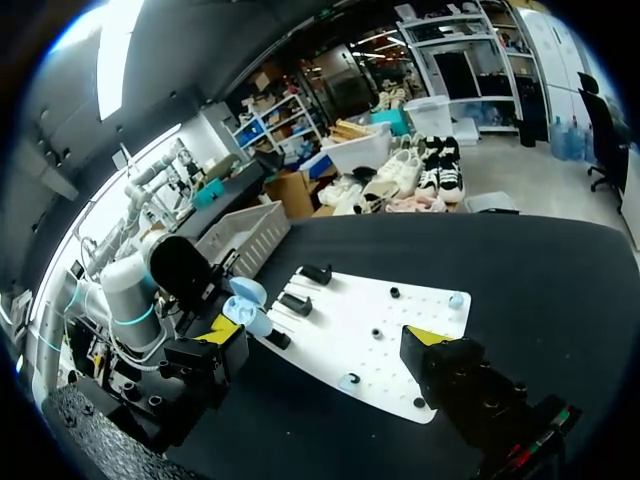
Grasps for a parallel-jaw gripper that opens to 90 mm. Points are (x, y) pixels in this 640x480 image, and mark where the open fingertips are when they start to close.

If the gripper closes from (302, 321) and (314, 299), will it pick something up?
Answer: Yes

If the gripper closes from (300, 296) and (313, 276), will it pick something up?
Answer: No

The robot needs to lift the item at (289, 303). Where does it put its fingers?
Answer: [[282, 323], [310, 290]]

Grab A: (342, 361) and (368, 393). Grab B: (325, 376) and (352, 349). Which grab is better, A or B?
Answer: A

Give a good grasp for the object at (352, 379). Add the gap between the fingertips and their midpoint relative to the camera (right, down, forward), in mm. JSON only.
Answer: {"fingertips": [[343, 387], [363, 368]], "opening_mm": 32, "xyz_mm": [33, 143, 206]}

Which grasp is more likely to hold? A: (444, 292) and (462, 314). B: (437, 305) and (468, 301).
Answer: A

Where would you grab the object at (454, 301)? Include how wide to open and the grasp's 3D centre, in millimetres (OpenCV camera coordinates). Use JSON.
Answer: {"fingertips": [[442, 290], [465, 317]], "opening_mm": 49, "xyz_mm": [152, 61, 210]}

